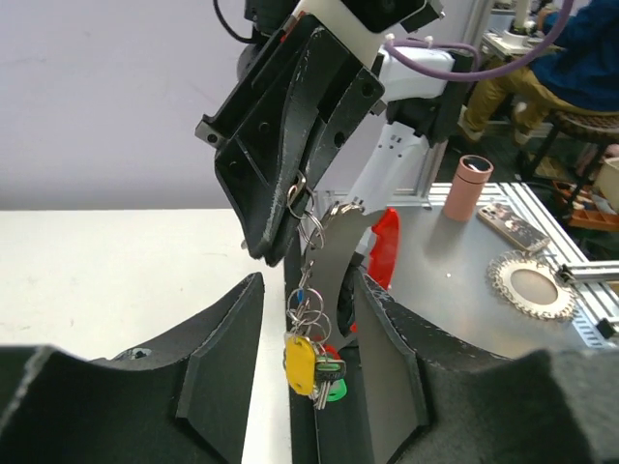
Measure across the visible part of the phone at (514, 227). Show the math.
Physical size: about 15.0 cm
Edge pixels: (485, 205), (543, 248)
Apparent size = sqrt((543 - 485)^2 + (248 - 205)^2) = 72 px
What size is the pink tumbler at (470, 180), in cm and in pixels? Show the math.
Physical size: about 14.0 cm
Edge pixels: (457, 219), (479, 156)
Apparent size = sqrt((479 - 457)^2 + (219 - 156)^2) = 67 px
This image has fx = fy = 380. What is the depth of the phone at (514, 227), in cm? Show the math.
Distance from the camera = focal length * physical size / apparent size = 380 * 15.0 / 72 = 79.2 cm
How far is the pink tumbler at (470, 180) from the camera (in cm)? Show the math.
Distance from the camera = focal length * physical size / apparent size = 380 * 14.0 / 67 = 79.4 cm
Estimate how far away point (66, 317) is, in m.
0.60
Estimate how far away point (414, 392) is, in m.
0.06
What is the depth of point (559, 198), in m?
2.11
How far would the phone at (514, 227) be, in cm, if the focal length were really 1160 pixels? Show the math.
Distance from the camera = focal length * physical size / apparent size = 1160 * 15.0 / 72 = 241.7 cm
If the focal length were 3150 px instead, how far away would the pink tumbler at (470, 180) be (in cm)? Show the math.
Distance from the camera = focal length * physical size / apparent size = 3150 * 14.0 / 67 = 658.2 cm
